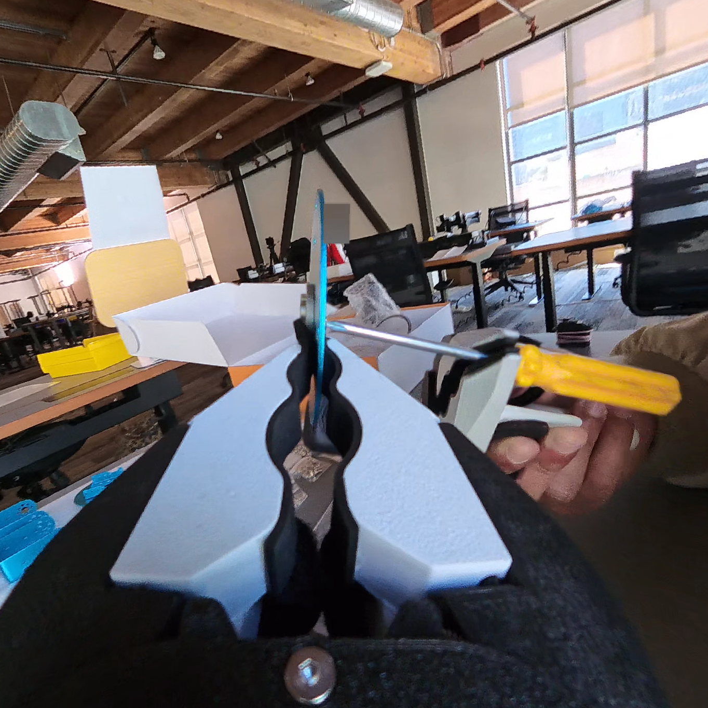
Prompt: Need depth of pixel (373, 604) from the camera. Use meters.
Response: 0.234

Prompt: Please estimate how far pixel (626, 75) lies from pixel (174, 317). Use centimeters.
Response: 616.7

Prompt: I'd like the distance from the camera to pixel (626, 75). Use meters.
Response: 5.169

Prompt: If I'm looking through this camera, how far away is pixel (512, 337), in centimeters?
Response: 16.0

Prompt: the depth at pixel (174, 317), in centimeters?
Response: 94.9

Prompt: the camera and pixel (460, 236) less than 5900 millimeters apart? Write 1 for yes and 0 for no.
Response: 1

